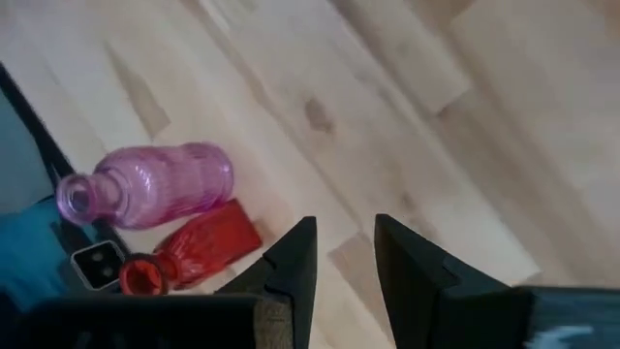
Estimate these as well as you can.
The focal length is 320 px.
How far does the TCP still need to travel forward to reach the level of the ribbed pink vase @ x=153, y=184?
A. 10.1 cm B. 5.3 cm
A.
gripper to the red vase @ x=218, y=237: go left or go right?
A. right B. left
B.
In this picture, the ribbed pink vase @ x=153, y=184 is left of the gripper or right?
A. left B. right
A.
How far above or below the gripper's pointing line is the red vase @ x=218, y=237 in the wrist camera image?
A. down by 7.9 cm B. up by 7.9 cm
A.
